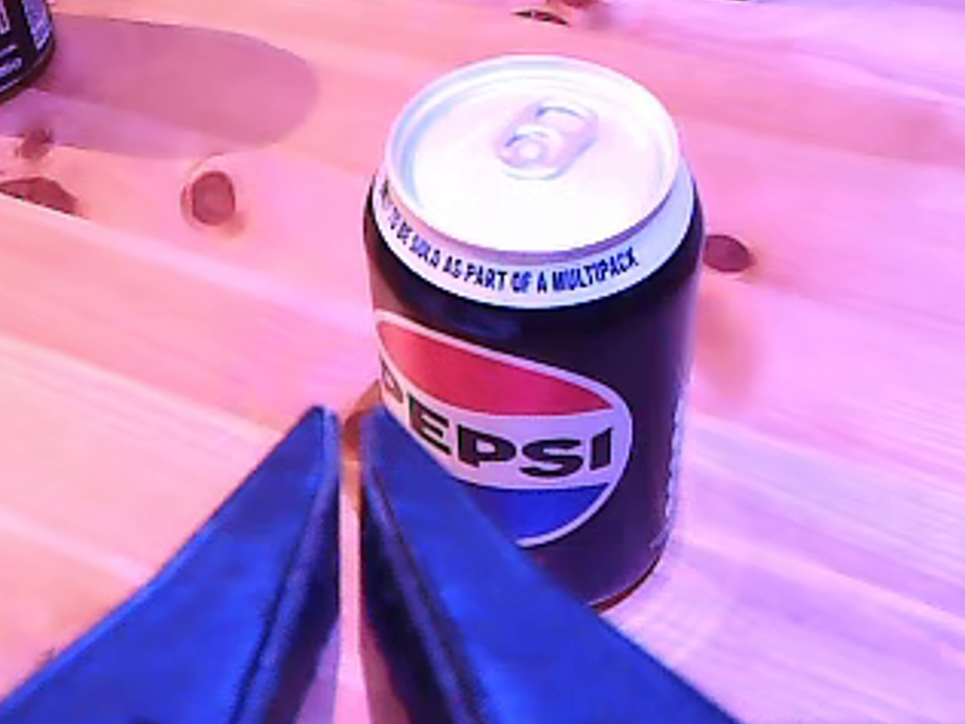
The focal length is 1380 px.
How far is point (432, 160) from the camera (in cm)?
25.7
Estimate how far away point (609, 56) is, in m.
0.453
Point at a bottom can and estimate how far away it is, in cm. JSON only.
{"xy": [532, 212], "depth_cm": 24.5}
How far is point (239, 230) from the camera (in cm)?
41.2
